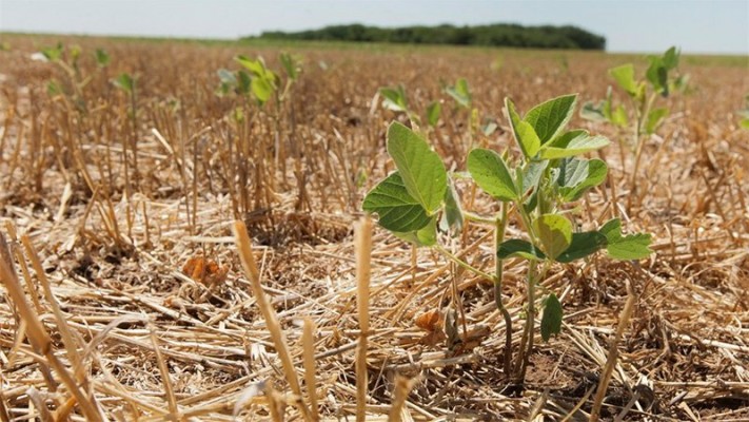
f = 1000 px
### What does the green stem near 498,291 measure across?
0.5 cm

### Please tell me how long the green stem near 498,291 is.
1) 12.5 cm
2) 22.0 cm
1)

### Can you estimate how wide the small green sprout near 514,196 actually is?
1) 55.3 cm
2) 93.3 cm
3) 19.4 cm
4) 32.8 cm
3)

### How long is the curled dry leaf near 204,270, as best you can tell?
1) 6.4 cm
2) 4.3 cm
2)

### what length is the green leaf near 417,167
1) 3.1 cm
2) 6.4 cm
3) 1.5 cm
2)

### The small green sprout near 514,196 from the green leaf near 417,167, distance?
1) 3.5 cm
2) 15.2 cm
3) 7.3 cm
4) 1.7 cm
3)

